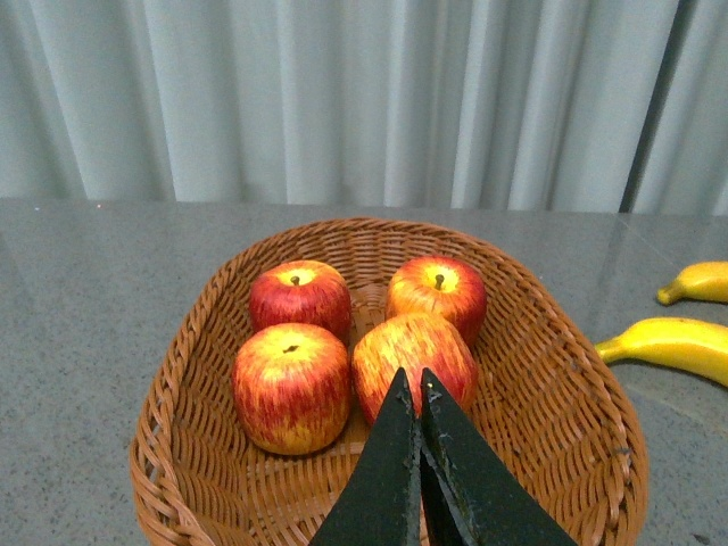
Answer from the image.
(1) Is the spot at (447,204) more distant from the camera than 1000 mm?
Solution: No
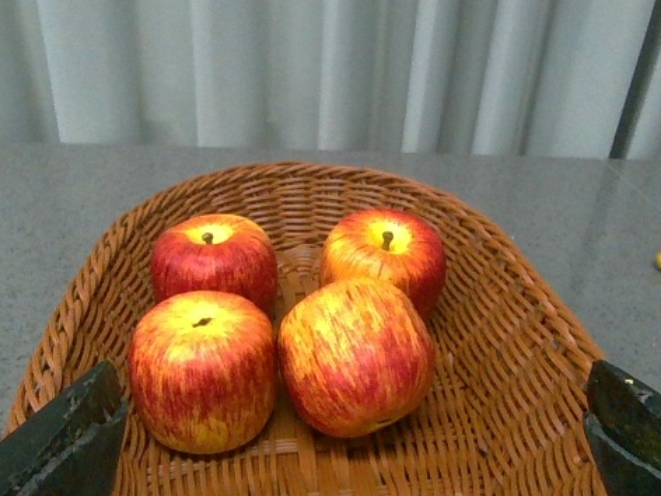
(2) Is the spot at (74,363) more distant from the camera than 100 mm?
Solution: Yes
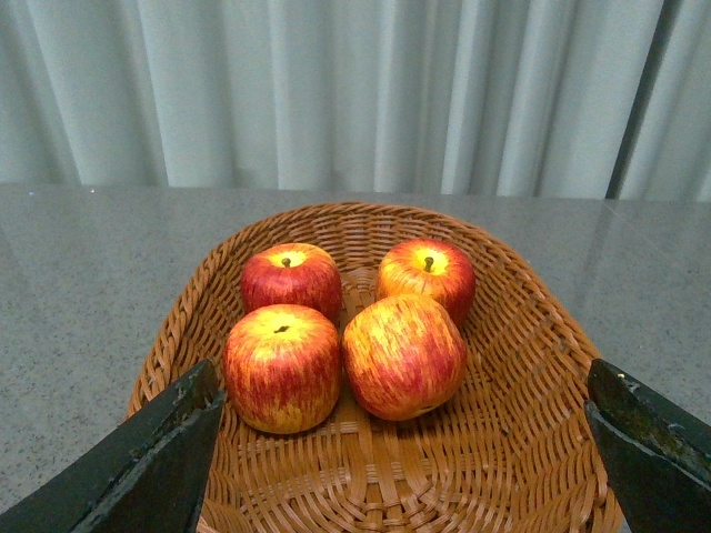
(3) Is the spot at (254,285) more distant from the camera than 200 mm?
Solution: Yes
